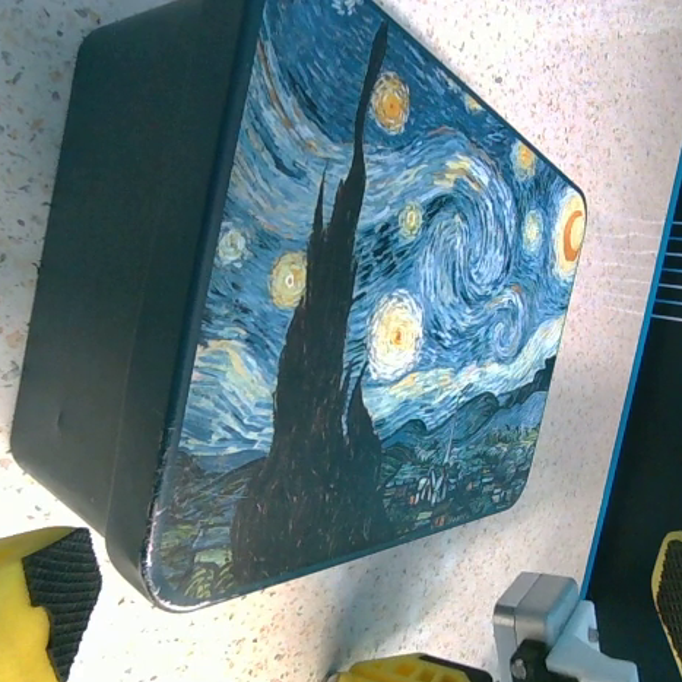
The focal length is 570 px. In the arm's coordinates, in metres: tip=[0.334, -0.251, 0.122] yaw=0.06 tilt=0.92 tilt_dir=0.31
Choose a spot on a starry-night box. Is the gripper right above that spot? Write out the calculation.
Starry-night box: pixel (310, 256)
Where the gripper would land: (235, 490)
Offset right in the image ~ 0.022 m
Offset up in the image ~ 0.045 m
Image right, in the arm's axes = (cos(yaw), sin(yaw)) = (cos(0.06), sin(0.06)) = (0.998, 0.060)
Image up, in the arm's axes = (-sin(yaw), cos(yaw)) = (-0.060, 0.998)
Move = offset right * image right + offset up * image up = 0.022 * (0.998, 0.060) + 0.045 * (-0.060, 0.998) = (0.019, 0.046) m
Target = tip + move = (0.334, -0.251) + (0.019, 0.046) = (0.353, -0.205) m
Distance to move = sqrt(0.019**2 + 0.046**2) = 0.050 m
Lined up (within 0.02 m)? 0.050 >= 0.02, so no
